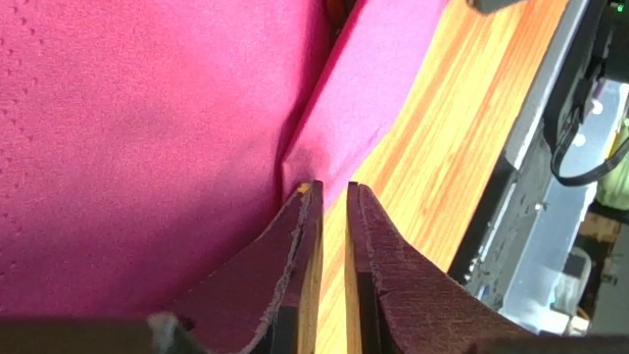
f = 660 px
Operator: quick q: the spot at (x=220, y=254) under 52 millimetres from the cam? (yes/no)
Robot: No.
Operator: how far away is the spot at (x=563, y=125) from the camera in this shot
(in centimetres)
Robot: ~41.4 centimetres.
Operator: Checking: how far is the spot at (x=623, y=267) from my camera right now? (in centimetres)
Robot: ~407.6 centimetres.
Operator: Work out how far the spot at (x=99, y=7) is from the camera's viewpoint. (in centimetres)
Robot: ~8.4 centimetres.
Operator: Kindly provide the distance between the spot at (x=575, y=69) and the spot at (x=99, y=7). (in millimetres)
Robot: ~373 millimetres.
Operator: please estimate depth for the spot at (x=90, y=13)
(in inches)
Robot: ~3.3 inches.
